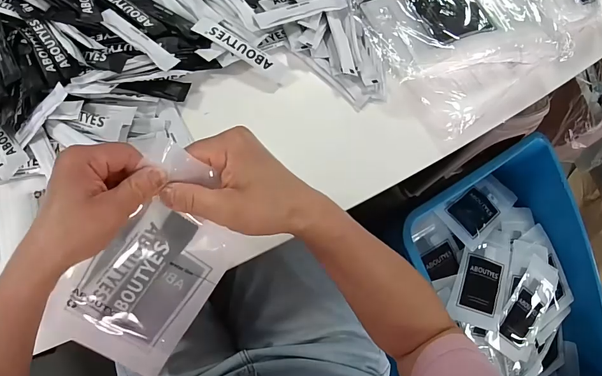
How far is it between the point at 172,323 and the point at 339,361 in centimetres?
26.1

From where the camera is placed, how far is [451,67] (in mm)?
446

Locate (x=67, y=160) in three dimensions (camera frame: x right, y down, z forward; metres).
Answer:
(-0.150, -0.020, 0.221)

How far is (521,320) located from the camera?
0.66 metres

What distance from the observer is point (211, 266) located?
300 mm

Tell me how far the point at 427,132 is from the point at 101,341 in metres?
0.43

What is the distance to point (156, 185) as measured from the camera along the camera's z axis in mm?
260

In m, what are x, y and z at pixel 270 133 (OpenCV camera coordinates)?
(-0.034, -0.062, 0.443)

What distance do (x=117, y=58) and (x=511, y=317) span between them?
2.575 feet

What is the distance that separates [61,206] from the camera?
211 mm

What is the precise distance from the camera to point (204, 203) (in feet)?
0.84

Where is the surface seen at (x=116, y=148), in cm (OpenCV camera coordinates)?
(-12.4, -2.9, 24.4)

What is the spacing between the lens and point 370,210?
1.25 metres

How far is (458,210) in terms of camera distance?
0.75 meters

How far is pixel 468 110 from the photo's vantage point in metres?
0.46
